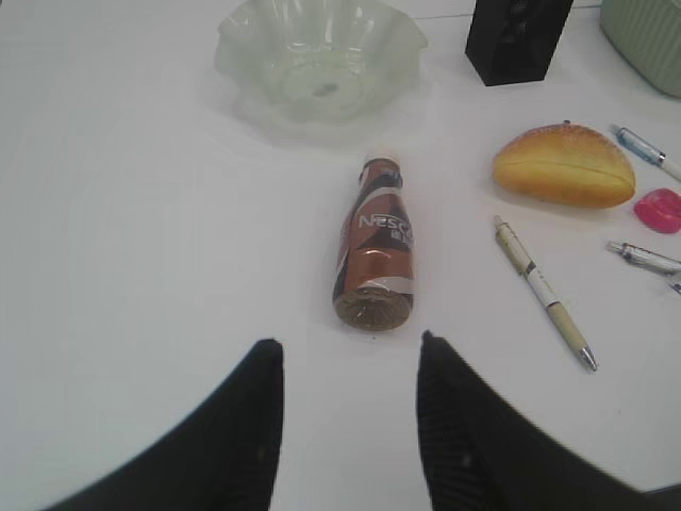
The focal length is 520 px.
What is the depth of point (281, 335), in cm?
39.0
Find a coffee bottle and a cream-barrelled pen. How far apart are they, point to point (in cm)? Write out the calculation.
Coffee bottle: at (375, 281), depth ≈ 35.5 cm
Cream-barrelled pen: at (507, 238), depth ≈ 44.4 cm
Gap in the image plane ≈ 12.1 cm
Depth gap = 44.4 − 35.5 = 8.9 cm
Distance = √(gap in the image plane² + depth gap²) = √(12.1² + 8.9²) = 15.0 cm
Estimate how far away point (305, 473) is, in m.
0.332
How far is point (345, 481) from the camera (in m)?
0.330
